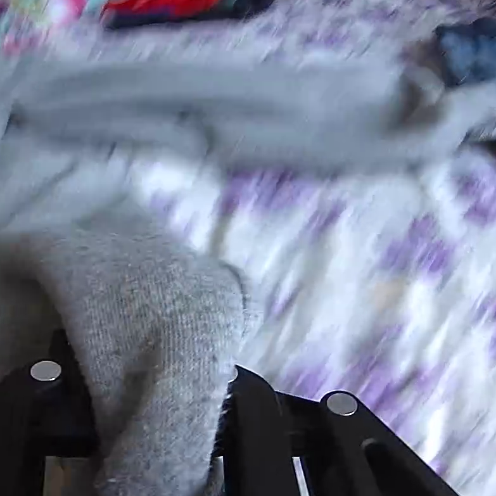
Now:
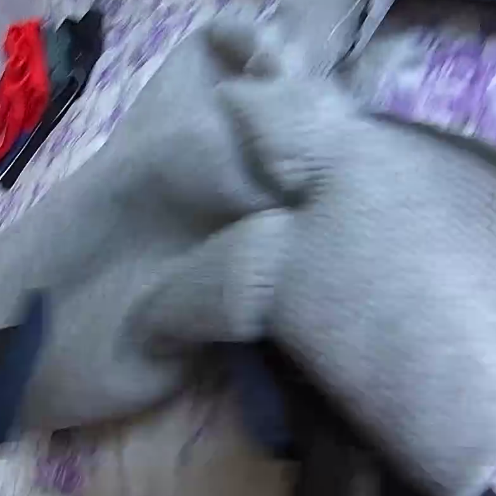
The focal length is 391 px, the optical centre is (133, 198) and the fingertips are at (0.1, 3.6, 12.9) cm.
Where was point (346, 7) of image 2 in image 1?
[483, 127]
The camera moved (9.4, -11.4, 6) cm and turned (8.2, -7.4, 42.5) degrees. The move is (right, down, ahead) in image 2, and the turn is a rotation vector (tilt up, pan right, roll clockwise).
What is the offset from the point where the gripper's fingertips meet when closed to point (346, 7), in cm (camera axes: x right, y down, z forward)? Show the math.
Same point in image 1: (483, 127)
Lens distortion: too large to triangulate
Estimated depth ~ 11.5 cm
Right of the camera ~ 7.8 cm
Down from the camera ~ -7.0 cm
From the fingertips = (right, down, depth) - fingertips = (7.8, -7.0, 11.5) - (0.1, 3.6, 12.9) = (7.7, -10.6, -1.4) cm
Would the fingertips close on that exact spot? no
